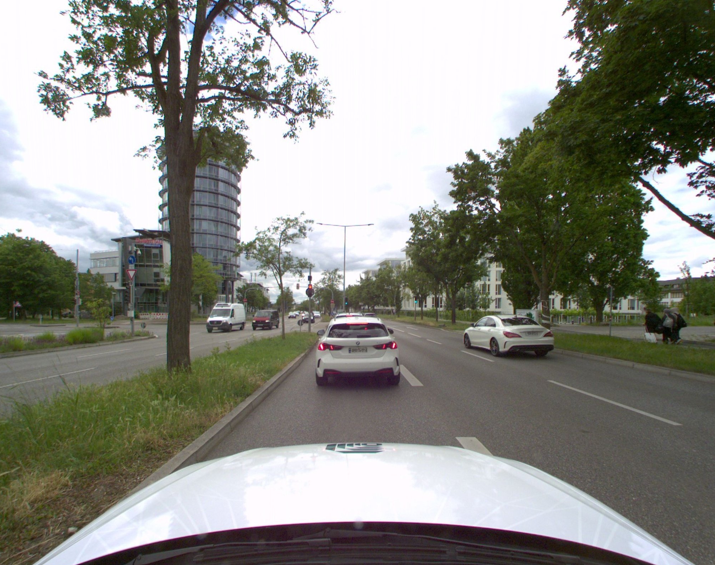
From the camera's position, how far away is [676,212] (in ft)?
32.5

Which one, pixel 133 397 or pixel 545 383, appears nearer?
pixel 133 397

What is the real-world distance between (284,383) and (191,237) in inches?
142

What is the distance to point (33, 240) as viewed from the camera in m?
58.3

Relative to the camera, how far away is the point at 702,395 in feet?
19.9

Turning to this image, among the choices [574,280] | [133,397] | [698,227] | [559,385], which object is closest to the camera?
[133,397]

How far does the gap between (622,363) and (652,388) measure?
126 inches

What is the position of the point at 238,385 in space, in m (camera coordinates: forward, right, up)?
(6.02, -2.16, -1.83)

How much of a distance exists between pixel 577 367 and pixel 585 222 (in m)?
9.03

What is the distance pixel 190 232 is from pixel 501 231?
55.9 ft

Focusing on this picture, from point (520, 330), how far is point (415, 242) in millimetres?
22625

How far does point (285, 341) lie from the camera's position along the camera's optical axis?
49.1 feet

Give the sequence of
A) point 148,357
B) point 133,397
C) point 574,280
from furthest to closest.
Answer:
point 574,280, point 148,357, point 133,397

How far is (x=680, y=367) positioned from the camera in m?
8.01

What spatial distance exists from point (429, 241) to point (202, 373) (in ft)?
96.5

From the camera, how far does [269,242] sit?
15.1 m

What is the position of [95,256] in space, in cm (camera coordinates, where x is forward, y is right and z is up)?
(7860, -6042, 585)

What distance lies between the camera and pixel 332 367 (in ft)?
22.1

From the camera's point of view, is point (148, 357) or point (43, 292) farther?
point (43, 292)

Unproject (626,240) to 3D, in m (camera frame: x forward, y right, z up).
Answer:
(29.11, 21.89, 3.28)

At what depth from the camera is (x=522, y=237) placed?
2113 centimetres

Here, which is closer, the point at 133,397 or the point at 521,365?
the point at 133,397

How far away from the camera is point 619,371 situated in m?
8.66
